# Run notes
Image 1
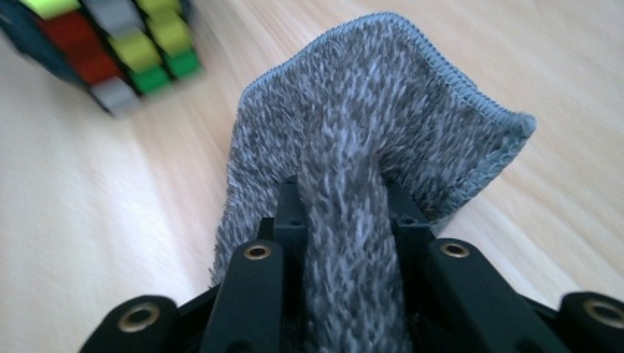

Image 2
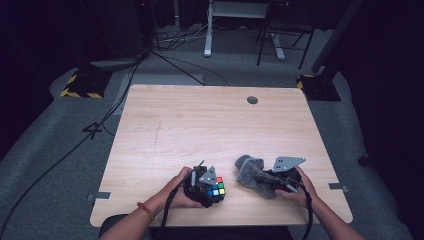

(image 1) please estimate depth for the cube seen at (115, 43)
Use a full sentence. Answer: The distance from the camera to the cube seen at (115, 43) is 5.7 inches.
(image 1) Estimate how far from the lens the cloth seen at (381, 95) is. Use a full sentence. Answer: The image puts the cloth seen at (381, 95) at a depth of 3.4 inches.
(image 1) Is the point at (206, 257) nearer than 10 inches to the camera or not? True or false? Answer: True.
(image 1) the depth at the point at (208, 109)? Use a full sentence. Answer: The point at (208, 109) lies at roughly 6.7 inches from the camera.
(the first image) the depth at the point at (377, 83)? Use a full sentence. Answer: The depth of the point at (377, 83) is 3.4 inches.
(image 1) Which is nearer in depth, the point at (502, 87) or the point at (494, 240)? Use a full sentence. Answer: In the depth comparison of the point at (502, 87) and the point at (494, 240), the closer one is the point at (494, 240).
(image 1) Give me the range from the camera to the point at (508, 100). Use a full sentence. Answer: The estimated depth of the point at (508, 100) from the camera is 7.0 inches.
